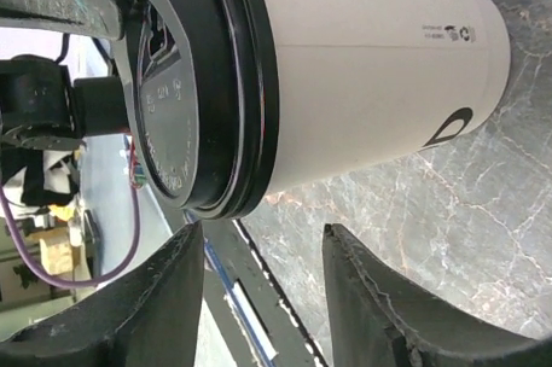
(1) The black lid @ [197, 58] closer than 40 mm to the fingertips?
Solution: no
